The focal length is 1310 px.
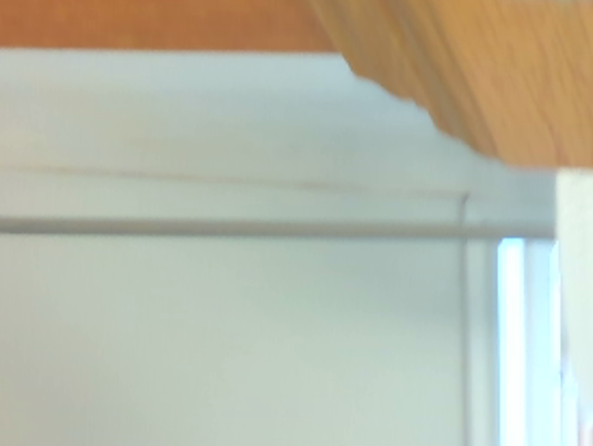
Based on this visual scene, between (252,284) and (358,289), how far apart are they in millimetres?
86

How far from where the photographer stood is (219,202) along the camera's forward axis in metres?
1.008

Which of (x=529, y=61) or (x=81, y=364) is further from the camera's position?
(x=81, y=364)

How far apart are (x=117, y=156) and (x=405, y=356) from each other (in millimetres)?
271

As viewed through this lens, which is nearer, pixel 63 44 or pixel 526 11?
pixel 526 11

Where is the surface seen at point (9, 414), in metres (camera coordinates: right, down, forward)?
(-0.244, 0.164, 1.170)

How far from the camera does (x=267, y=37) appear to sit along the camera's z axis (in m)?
0.277

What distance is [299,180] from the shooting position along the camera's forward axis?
97.6 centimetres

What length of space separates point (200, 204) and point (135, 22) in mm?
733

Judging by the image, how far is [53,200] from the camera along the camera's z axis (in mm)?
1073

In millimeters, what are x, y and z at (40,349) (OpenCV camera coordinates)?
(-211, 104, 1123)

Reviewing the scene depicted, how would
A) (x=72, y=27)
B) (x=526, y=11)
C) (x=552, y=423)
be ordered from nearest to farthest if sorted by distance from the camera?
1. (x=526, y=11)
2. (x=72, y=27)
3. (x=552, y=423)

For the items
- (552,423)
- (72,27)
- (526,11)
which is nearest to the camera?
(526,11)

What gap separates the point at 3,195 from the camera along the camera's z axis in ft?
3.581

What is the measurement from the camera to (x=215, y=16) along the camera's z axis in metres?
0.274

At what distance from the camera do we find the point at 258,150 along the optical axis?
971 millimetres

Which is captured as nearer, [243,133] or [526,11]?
[526,11]

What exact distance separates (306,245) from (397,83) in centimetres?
70.2

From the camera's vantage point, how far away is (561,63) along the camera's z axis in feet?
0.744

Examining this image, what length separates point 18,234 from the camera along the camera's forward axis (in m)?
1.050

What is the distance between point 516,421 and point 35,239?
1.317ft

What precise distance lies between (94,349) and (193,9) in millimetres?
849

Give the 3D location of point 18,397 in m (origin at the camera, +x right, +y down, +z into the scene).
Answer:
(-0.235, 0.148, 1.157)
